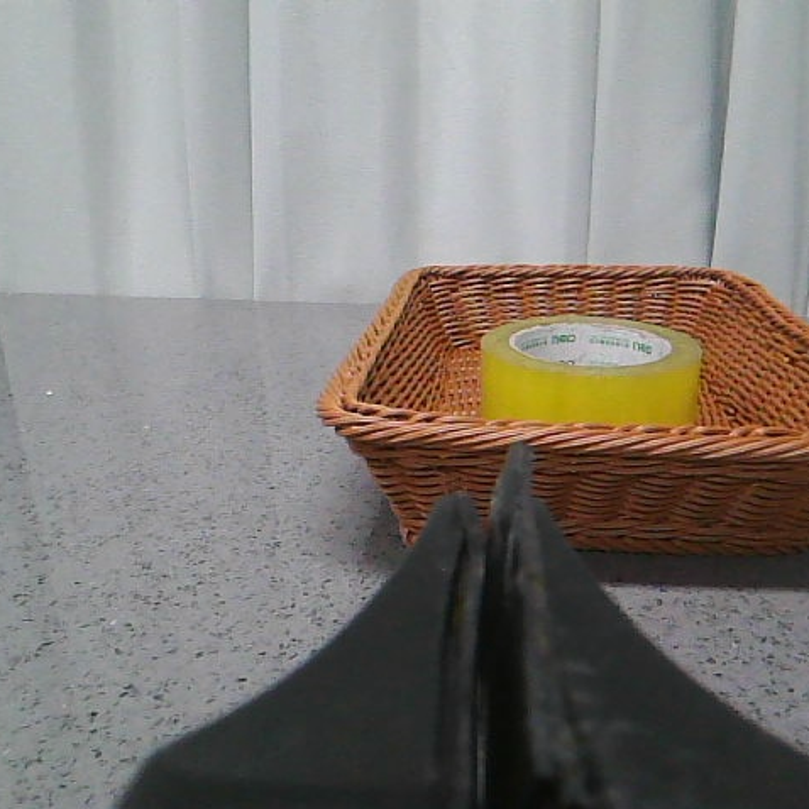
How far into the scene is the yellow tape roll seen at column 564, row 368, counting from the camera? 0.380 metres
